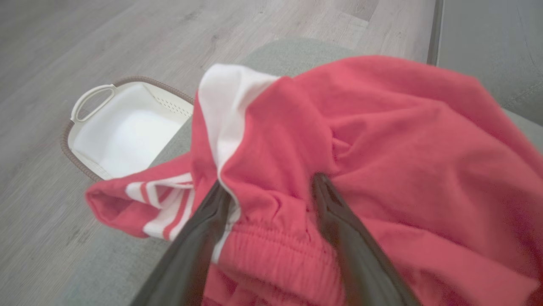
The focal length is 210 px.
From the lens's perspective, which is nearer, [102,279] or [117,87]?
[102,279]

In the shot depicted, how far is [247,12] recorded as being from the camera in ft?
2.865

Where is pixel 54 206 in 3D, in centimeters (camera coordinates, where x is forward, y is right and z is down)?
(51.8, -57.5, 11.7)

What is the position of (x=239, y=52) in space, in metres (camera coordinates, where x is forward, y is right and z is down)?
(0.771, -0.122, -0.412)

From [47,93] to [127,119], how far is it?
46.4 centimetres

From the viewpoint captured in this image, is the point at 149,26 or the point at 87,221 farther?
the point at 149,26

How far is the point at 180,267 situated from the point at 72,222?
640mm

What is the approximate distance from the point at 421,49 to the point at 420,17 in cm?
24.7

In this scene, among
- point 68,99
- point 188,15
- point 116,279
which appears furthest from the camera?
point 188,15

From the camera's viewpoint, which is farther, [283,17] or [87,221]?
[283,17]

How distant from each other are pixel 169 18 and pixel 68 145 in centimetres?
71.9

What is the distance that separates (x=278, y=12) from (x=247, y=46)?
25.7 cm

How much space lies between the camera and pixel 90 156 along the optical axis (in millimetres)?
428

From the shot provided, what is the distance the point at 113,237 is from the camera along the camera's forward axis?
15.4 centimetres

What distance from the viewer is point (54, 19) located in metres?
0.834

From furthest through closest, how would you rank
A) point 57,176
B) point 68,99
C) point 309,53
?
point 68,99 > point 57,176 > point 309,53

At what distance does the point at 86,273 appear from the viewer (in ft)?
0.475

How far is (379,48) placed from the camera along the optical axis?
81.3 cm

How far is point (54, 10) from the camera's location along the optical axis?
0.861 metres

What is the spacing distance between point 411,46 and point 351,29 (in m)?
0.255

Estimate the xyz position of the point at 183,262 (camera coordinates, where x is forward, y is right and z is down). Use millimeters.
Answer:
(62, -26, 30)

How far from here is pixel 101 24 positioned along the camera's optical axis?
2.693 ft

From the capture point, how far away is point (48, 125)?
0.619m
